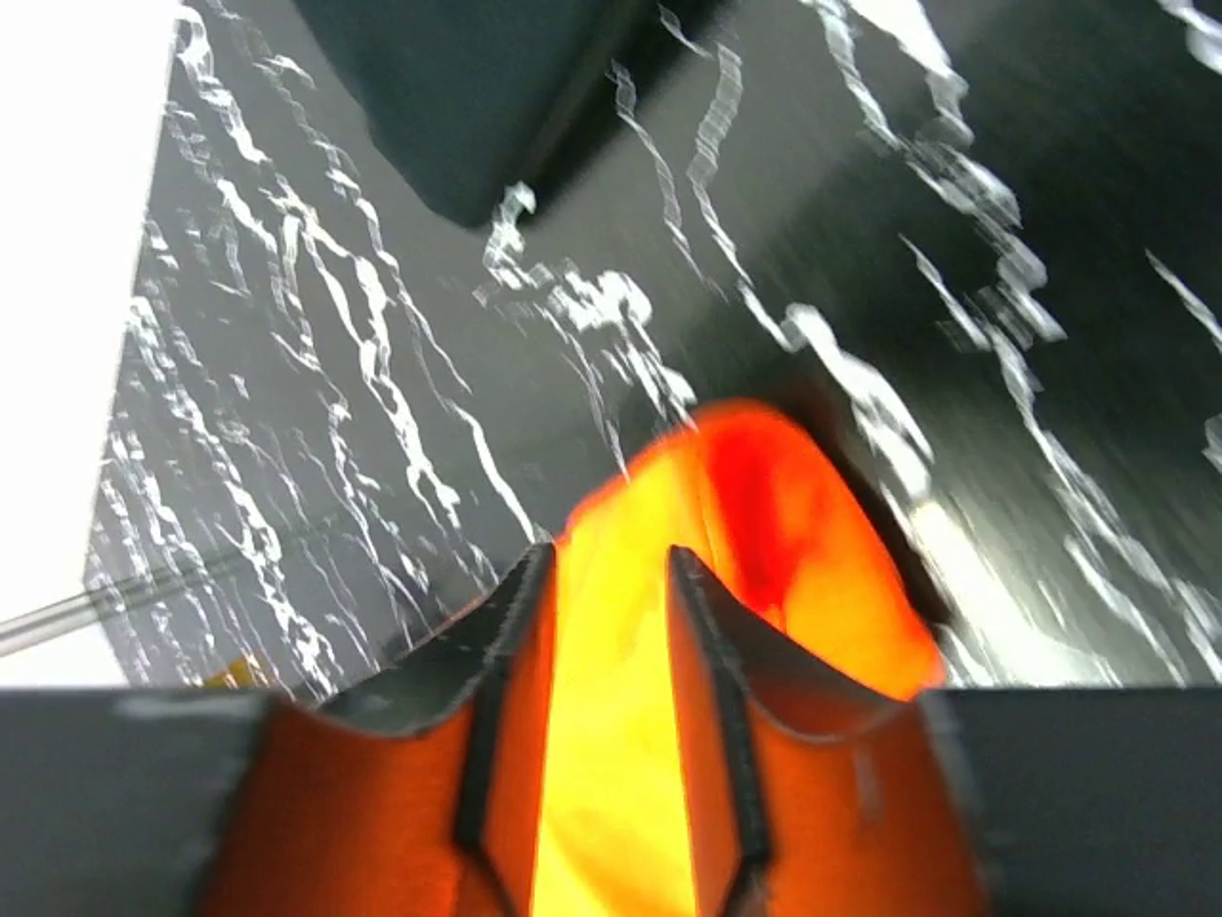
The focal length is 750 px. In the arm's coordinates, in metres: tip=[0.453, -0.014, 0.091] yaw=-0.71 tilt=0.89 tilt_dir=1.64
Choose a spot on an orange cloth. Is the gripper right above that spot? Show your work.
Orange cloth: at (739, 488)
Going straight down, the gripper lands at: (773, 487)
Offset right in the picture ≈ -0.009 m
Offset up in the picture ≈ -0.001 m
Picture right, in the arm's axes = (cos(yaw), sin(yaw)) = (cos(-0.71), sin(-0.71)) = (0.758, -0.652)
Picture up, in the arm's axes = (-sin(yaw), cos(yaw)) = (0.652, 0.758)
Move = offset right * picture right + offset up * picture up = -0.009 * (0.758, -0.652) + (-0.001) * (0.652, 0.758) = (-0.007, 0.005) m
Goal = tip + move = (0.453, -0.014) + (-0.007, 0.005) = (0.446, -0.009) m
Length of the move = sqrt((-0.007)^2 + 0.005^2) = 0.009 m
Lined up (within 0.02 m)? 0.009 < 0.02, so yes
